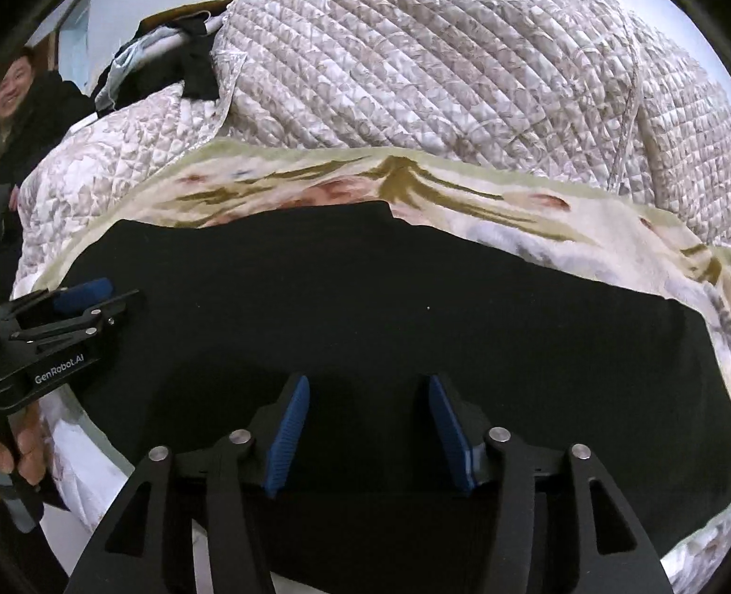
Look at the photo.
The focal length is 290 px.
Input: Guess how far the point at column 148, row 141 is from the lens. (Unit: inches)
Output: Roughly 13.3 inches.
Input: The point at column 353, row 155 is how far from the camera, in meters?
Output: Roughly 0.405 meters.
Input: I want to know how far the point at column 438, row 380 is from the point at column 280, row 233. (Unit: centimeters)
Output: Roughly 15.4 centimeters.
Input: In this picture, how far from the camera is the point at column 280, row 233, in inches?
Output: Roughly 8.0 inches.
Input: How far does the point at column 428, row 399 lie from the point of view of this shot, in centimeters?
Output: Roughly 11.7 centimeters.
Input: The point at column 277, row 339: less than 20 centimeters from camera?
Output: Yes.
